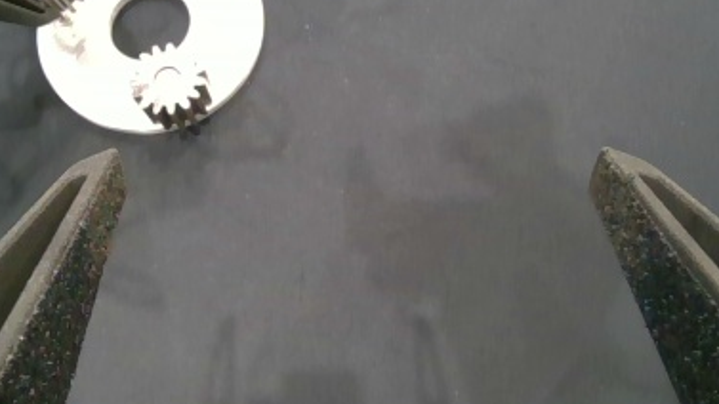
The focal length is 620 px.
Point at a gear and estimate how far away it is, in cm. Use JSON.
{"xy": [170, 92], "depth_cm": 33.6}
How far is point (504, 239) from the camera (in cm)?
33.9
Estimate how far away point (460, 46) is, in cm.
37.0
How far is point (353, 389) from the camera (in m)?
0.322
